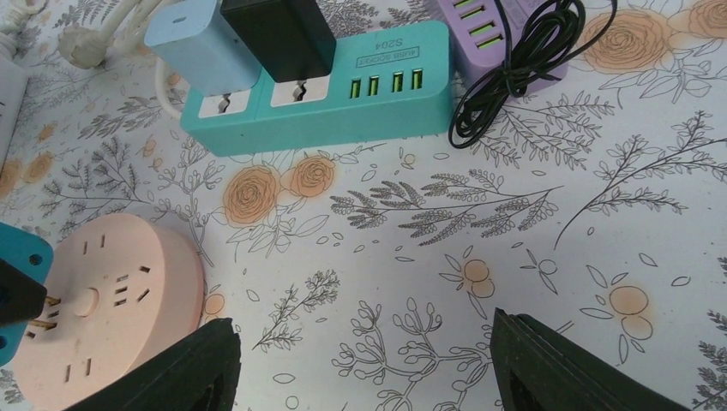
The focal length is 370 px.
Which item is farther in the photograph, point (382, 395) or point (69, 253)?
point (69, 253)

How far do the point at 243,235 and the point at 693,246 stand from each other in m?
0.208

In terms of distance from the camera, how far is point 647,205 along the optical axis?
151mm

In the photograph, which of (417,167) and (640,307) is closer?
(640,307)

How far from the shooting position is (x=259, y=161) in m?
0.228

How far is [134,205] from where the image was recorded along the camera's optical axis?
249mm

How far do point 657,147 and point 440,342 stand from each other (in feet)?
0.415

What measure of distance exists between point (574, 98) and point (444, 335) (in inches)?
5.11

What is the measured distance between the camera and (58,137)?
1.016 ft

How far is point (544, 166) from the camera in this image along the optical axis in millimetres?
171

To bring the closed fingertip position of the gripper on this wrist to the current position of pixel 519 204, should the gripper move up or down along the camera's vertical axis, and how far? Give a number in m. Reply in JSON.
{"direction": "up", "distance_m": 0.036}

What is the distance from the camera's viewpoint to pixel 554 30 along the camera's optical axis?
0.469ft

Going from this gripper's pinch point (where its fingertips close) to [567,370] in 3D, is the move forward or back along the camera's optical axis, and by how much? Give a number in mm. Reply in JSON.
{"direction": "back", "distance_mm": 30}

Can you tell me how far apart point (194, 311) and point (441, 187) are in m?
0.144

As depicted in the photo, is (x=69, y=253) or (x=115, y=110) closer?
(x=69, y=253)

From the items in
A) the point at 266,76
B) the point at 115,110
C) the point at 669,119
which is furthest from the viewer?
the point at 115,110

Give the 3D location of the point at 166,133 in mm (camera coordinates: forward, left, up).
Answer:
(266, 144, 55)

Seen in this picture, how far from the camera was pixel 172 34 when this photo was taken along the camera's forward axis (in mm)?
180

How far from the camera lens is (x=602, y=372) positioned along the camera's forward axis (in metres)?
0.063

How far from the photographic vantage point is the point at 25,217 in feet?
0.928

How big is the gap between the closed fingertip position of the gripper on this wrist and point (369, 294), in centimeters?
7.9

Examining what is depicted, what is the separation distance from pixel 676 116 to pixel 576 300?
0.094m

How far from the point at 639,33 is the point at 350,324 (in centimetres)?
20.1

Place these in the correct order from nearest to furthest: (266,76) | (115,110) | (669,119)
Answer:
(669,119), (266,76), (115,110)

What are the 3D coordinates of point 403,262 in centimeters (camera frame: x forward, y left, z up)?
(17.5, -1.8, -2.5)

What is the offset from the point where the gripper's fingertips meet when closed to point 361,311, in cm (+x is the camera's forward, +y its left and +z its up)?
(7.7, 0.4, -1.4)

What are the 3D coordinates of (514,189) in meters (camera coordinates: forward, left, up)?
(0.171, -0.070, 0.009)
